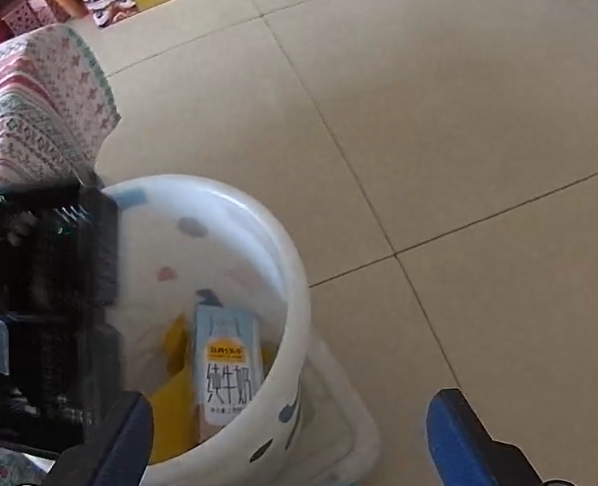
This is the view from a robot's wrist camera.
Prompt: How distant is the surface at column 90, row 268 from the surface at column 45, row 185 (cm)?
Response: I get 4.1 cm.

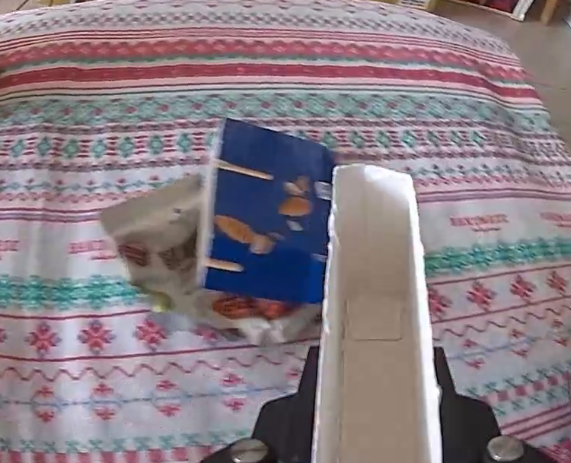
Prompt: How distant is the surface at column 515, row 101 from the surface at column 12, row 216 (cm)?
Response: I get 37.8 cm.

